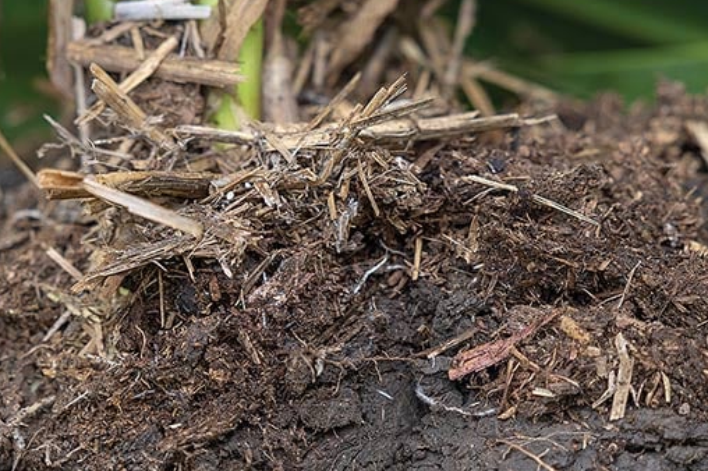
**What's the z-distance of the small white object located at column 162, row 9 from the camera? (Unit: centimetres)**
44.3

